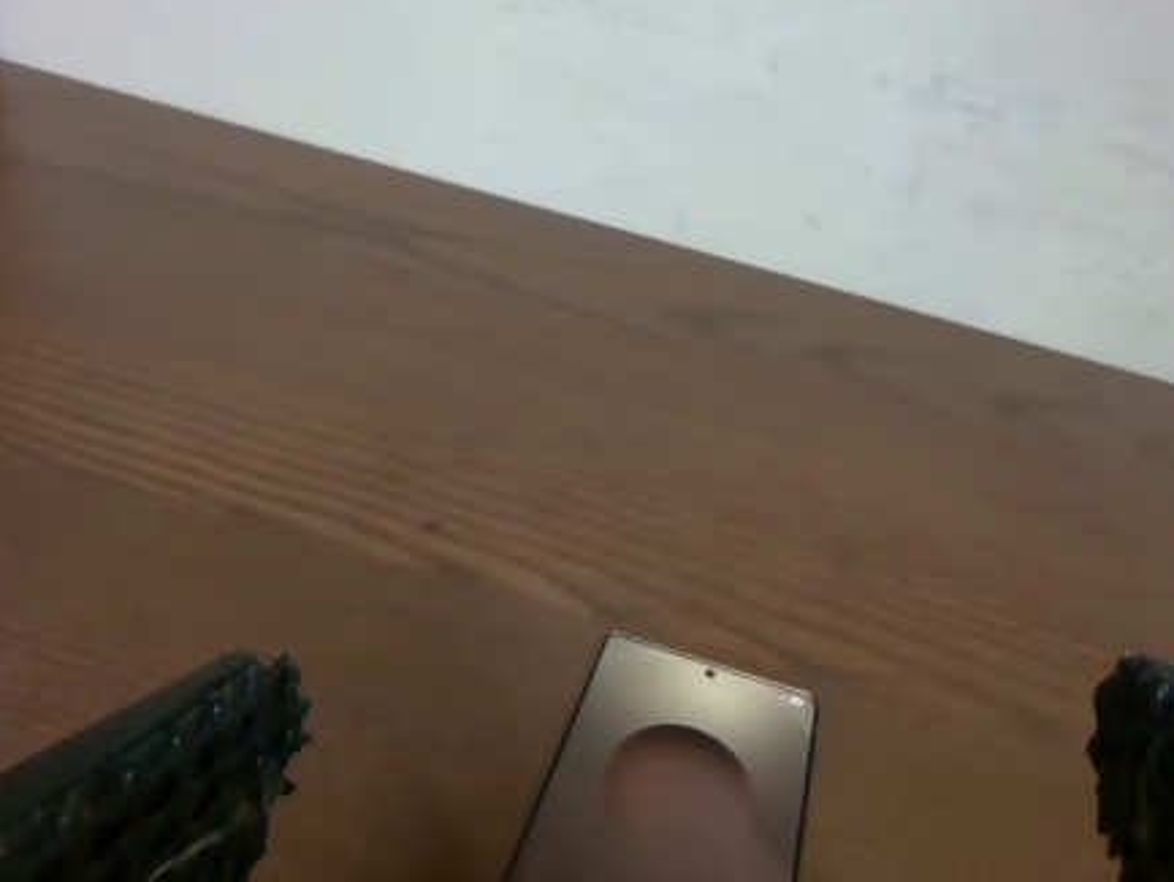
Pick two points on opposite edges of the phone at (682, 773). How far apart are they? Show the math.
Real size ≈ 7.6 cm
Opposite edges: (556, 756), (806, 790)
Size in pixels = √((806 - 556)² + (790 - 756)²) = 252 px
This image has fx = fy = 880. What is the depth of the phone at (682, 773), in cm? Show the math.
Depth = focal length × real size / size in pixels = 880 × 7.6 / 252 = 26.5 cm
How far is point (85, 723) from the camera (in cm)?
24.0
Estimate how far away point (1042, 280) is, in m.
0.60
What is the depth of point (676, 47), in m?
0.55
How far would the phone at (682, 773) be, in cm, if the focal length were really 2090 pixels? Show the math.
Depth = focal length × real size / size in pixels = 2090 × 7.6 / 252 = 63.0 cm
